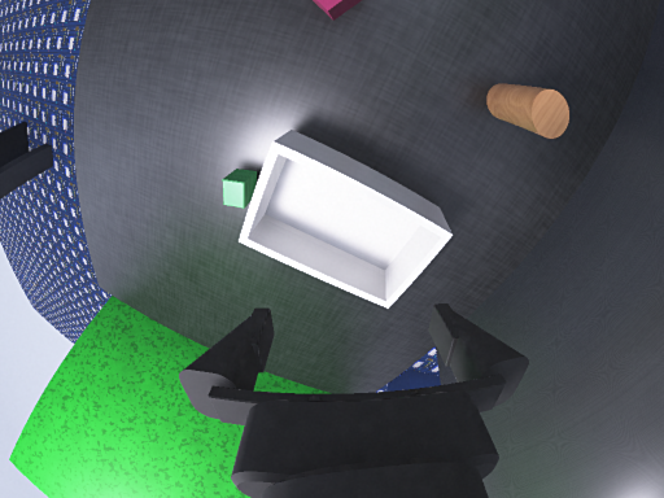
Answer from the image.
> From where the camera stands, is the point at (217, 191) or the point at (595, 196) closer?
point at (217, 191)
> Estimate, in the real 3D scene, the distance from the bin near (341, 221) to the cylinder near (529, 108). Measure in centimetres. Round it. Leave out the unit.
22
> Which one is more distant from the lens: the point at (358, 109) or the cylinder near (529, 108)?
point at (358, 109)
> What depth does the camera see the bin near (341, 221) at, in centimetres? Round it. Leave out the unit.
30
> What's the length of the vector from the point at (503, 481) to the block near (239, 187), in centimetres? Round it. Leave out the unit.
70
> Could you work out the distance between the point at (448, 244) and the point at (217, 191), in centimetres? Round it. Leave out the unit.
28
